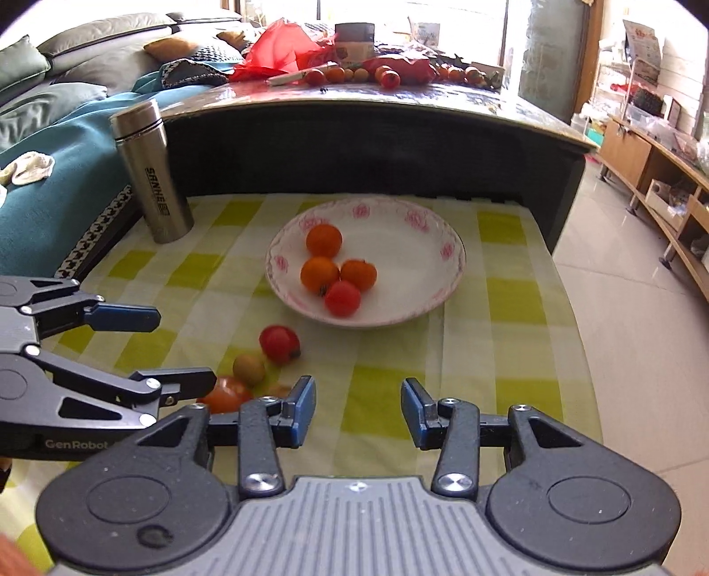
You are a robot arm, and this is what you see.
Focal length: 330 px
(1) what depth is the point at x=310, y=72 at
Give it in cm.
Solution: Roughly 39.5 cm from the viewpoint.
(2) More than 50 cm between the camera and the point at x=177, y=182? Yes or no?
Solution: no
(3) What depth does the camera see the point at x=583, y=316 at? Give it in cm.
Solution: About 66.2 cm.
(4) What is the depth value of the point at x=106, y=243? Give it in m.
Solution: That's 0.377 m.
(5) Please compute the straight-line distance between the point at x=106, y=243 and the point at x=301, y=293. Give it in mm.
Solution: Approximately 347 mm.
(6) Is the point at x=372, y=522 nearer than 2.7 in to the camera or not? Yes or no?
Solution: yes
